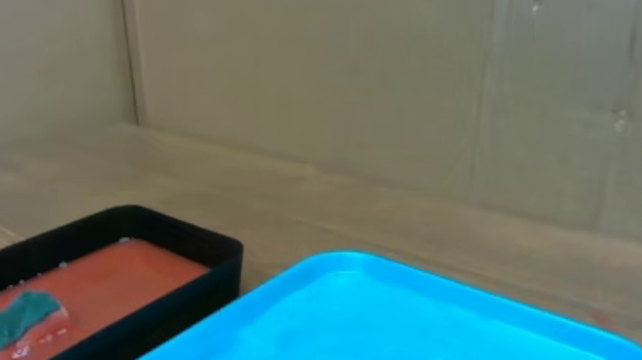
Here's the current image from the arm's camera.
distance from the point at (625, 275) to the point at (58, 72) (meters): 0.920
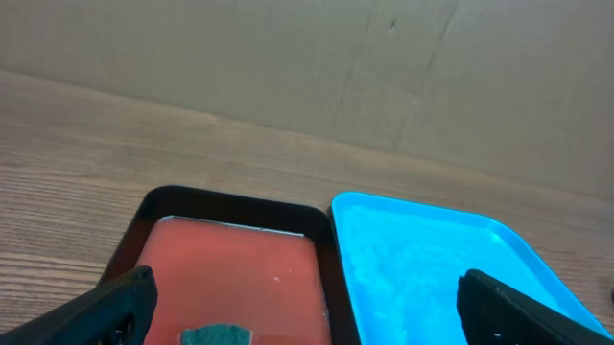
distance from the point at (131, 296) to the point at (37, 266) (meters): 0.245
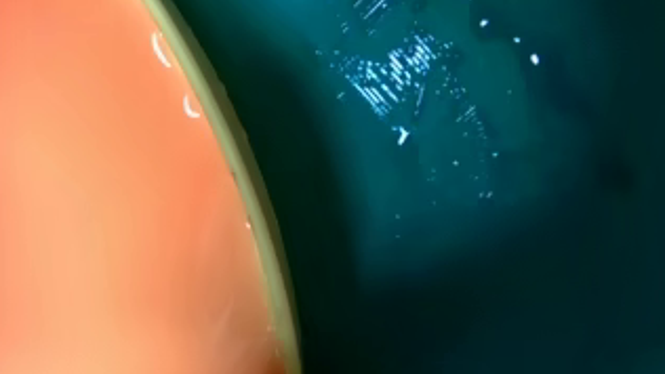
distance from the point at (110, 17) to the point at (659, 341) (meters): 0.080
